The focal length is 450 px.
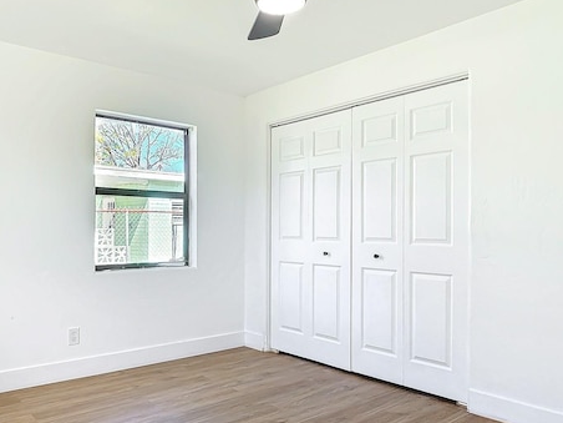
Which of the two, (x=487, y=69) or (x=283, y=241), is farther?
(x=283, y=241)

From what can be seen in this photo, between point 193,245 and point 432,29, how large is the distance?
8.31 feet

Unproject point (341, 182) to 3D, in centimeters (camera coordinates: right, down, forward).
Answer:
(48, -23, 375)

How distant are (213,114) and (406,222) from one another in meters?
2.07

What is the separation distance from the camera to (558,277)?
8.62 ft

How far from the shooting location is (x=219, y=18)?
283cm

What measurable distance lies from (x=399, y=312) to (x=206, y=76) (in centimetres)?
248

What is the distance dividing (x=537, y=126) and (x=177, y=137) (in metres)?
2.79

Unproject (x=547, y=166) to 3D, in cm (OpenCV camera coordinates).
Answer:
(147, -25, 269)

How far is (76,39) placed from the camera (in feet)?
10.0

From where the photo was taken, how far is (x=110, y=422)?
8.40ft

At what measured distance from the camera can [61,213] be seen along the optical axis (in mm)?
3297

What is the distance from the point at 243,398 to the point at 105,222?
5.78 ft

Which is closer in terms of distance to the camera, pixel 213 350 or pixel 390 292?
pixel 390 292

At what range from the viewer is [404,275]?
3.33m

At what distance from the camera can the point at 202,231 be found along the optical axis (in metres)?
4.14

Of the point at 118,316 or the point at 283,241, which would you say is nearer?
the point at 118,316

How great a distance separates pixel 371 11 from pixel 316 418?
2471 millimetres

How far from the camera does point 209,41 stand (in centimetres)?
319

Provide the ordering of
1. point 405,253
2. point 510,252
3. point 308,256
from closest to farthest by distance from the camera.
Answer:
point 510,252 → point 405,253 → point 308,256

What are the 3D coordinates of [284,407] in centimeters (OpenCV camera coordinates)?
(2, 126, 290)

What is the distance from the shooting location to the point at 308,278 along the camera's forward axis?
3993mm

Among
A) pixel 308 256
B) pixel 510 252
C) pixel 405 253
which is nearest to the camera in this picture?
pixel 510 252
